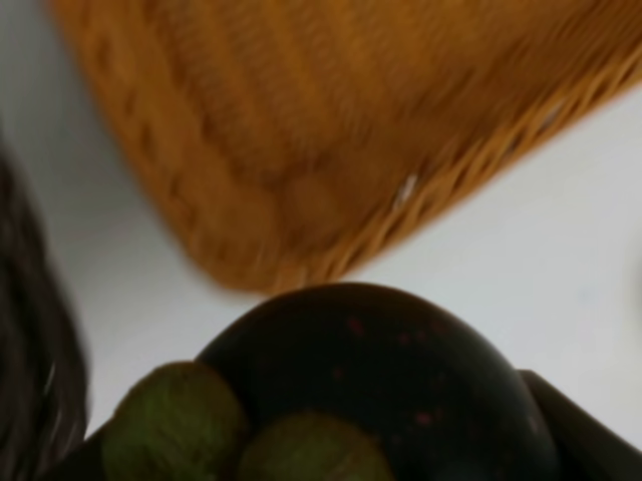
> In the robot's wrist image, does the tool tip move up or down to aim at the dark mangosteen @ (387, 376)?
up
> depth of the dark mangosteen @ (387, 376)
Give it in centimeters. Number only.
8
